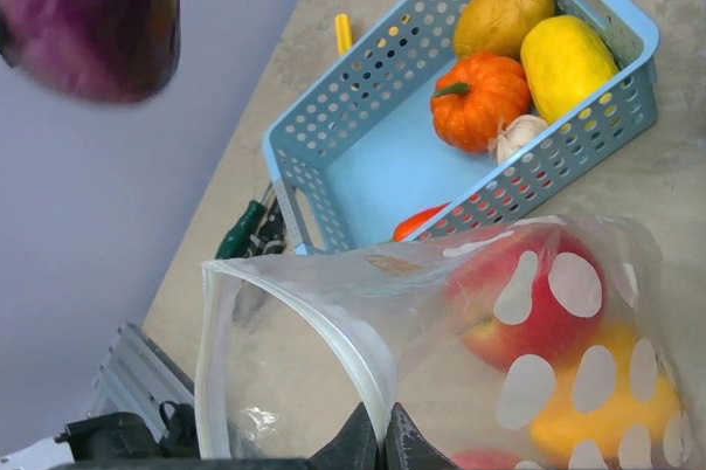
Could you tell me the width of the small pumpkin at (480,98)? No need to be exact. Answer: approx. 0.08 metres
What distance separates the light-blue basket at (357,153) from the green handle at (236,237)? No need to be exact. Answer: approx. 0.17 metres
How far away from the viewer does the green handle sit? No need to be exact. Answer: approx. 0.59 metres
